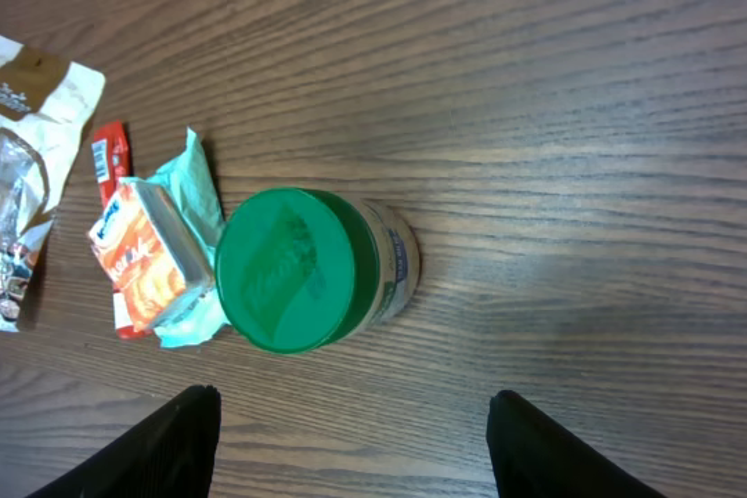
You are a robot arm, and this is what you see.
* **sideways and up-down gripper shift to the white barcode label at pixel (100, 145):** Left by 19.2 centimeters / up by 0.2 centimeters.
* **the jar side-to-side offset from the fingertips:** Left by 1.4 centimeters.
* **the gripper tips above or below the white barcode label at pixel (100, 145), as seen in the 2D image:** Below.
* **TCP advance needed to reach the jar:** 7.9 centimeters.
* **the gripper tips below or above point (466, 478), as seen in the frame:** Above.
